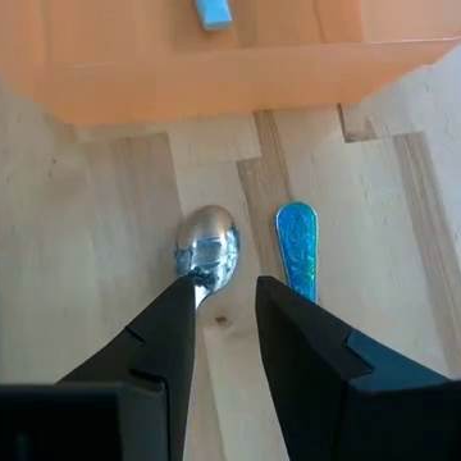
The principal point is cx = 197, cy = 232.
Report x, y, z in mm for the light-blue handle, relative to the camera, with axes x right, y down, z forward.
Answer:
(48, 11, 198)
